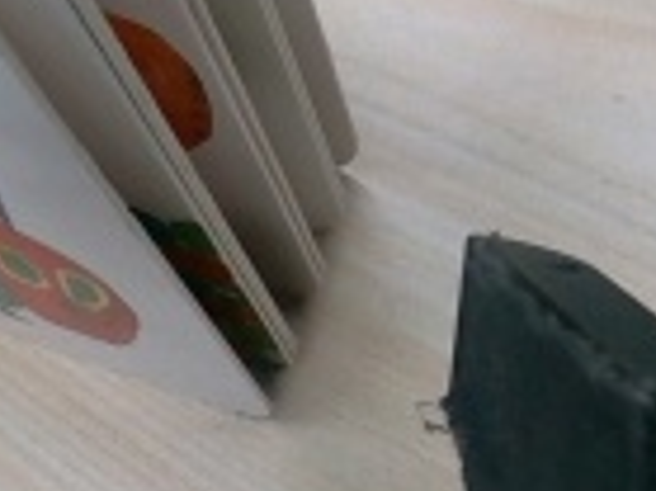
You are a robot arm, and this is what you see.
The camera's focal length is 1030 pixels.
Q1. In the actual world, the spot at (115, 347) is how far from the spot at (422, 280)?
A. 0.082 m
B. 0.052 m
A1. B

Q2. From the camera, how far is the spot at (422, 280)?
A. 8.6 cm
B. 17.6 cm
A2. B

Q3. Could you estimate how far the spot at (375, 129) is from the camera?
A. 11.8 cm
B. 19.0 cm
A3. B

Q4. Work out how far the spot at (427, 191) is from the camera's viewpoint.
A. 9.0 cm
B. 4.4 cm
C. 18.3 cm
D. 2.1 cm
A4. C

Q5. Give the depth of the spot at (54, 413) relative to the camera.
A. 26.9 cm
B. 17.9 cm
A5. B

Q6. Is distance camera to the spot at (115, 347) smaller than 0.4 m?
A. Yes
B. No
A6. A

